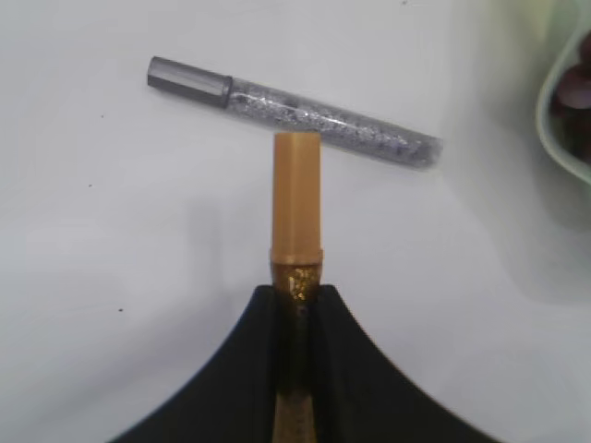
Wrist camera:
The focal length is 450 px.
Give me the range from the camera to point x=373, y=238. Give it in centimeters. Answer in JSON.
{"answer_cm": 21.1}
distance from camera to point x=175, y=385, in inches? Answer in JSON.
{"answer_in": 7.6}
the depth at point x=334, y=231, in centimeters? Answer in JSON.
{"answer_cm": 20.7}
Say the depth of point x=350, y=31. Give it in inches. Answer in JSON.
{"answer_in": 8.2}
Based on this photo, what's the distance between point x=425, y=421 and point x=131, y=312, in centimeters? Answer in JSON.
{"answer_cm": 15.4}
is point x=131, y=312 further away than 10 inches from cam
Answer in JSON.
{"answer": false}
